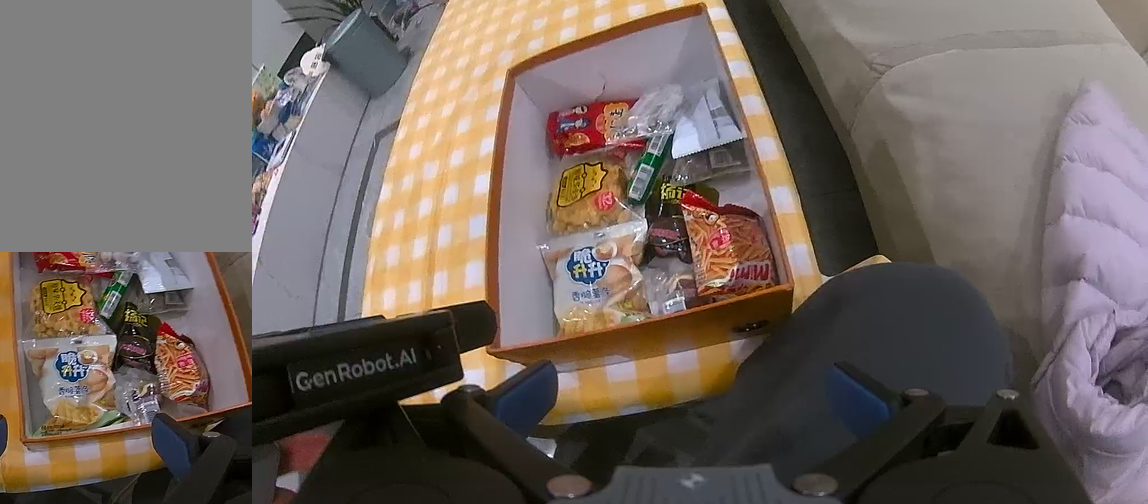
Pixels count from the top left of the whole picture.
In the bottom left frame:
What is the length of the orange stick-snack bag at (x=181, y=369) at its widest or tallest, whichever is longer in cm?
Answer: 8.6 centimeters.
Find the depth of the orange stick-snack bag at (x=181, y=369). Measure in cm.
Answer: 34.3 centimeters.
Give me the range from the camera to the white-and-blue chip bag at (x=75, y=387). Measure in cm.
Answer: 35.3 centimeters.
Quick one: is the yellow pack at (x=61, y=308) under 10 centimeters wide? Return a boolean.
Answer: True
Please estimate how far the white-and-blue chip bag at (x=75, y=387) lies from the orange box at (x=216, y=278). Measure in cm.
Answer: 19.2 centimeters.
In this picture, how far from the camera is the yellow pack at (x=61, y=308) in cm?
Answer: 38.2 centimeters.
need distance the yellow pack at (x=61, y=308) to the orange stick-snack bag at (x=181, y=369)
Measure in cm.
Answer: 15.3 centimeters.
